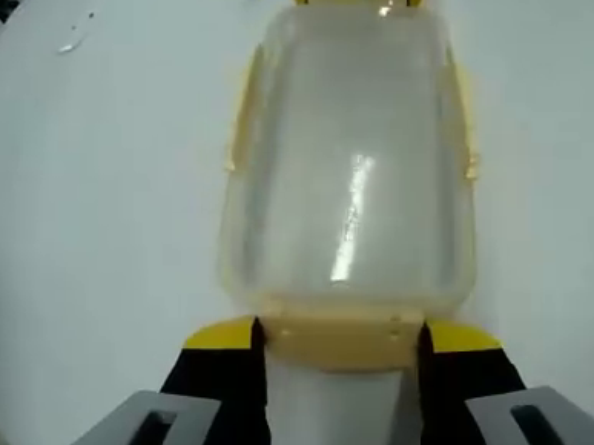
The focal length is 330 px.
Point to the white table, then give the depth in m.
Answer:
[72,200], 0.204 m

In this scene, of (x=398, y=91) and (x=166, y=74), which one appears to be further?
(x=166, y=74)

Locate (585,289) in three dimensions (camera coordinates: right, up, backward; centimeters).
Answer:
(14.8, -4.4, -12.0)

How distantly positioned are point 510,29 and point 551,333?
20.4cm

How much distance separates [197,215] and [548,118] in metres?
0.216

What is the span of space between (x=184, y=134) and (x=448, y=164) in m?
0.156

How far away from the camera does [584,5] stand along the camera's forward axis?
0.511 feet

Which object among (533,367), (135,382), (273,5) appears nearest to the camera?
(533,367)

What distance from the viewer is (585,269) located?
0.401ft

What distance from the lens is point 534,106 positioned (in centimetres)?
14.9

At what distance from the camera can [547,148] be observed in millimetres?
143

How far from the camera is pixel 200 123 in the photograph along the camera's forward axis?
0.634 feet

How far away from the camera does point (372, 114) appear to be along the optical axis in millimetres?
155

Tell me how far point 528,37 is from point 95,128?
33.9 centimetres

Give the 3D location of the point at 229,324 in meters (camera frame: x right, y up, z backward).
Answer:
(-0.024, -0.036, -0.108)

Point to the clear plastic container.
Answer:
(349, 168)

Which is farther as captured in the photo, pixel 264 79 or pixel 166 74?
pixel 166 74

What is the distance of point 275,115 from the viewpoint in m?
0.165

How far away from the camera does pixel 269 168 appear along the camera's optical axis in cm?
15.7
